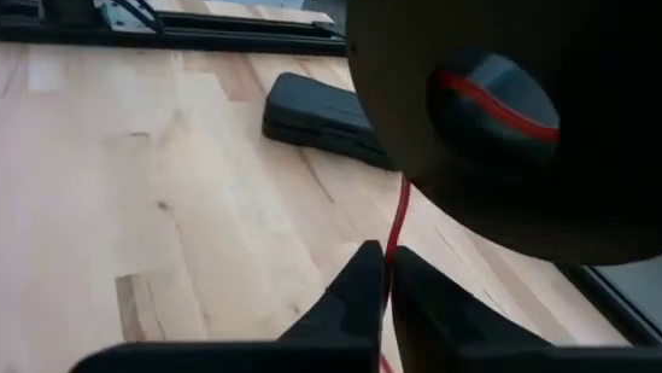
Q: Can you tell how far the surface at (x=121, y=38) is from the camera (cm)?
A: 46.4 centimetres
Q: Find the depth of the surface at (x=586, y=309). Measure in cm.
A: 33.1 centimetres
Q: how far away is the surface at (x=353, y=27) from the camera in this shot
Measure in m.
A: 0.103 metres
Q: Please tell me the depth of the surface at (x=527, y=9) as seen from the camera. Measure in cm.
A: 6.9 centimetres
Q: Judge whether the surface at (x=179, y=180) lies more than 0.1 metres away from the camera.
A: yes
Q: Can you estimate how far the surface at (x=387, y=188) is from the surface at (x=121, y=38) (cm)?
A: 35.4 centimetres
